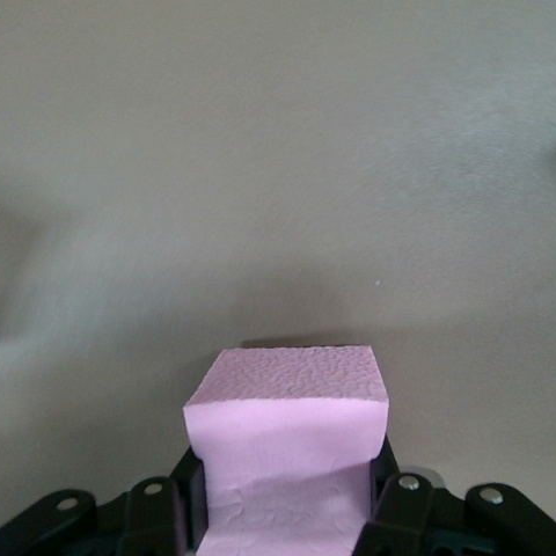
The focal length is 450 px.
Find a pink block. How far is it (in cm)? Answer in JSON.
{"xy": [287, 422], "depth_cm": 12.7}
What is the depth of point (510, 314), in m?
0.192
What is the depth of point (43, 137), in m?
0.186
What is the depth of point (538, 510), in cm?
10.1
